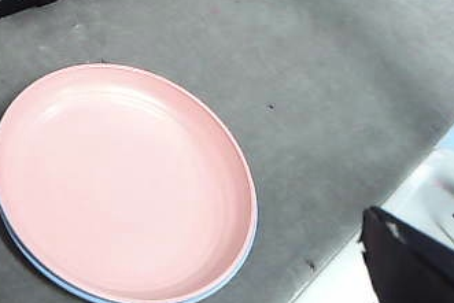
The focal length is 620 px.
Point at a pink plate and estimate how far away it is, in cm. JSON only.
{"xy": [125, 188], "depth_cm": 48.1}
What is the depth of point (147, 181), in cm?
49.0
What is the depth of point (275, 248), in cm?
49.0
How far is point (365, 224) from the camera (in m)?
0.134
